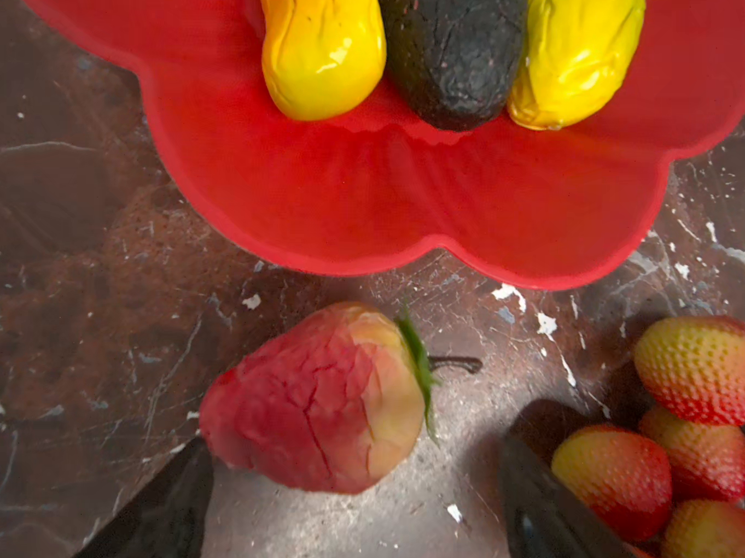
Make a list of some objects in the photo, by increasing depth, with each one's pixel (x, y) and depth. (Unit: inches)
- red artificial strawberry: [333, 402]; 3.8 in
- red artificial strawberry: [623, 476]; 5.1 in

